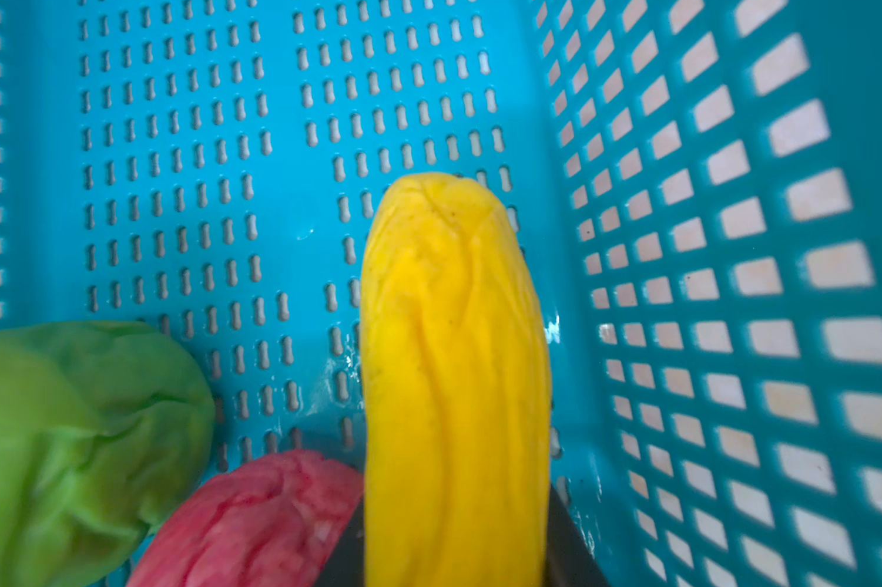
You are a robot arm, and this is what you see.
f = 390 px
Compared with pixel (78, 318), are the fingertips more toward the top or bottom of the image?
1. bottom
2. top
1
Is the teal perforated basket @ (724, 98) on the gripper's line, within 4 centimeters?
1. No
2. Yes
1
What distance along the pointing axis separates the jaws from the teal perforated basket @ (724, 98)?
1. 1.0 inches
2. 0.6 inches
2
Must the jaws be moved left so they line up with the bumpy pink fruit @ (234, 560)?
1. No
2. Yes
2
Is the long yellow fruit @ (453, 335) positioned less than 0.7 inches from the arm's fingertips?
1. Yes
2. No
2
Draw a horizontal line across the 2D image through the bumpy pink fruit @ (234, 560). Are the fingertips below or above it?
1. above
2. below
1
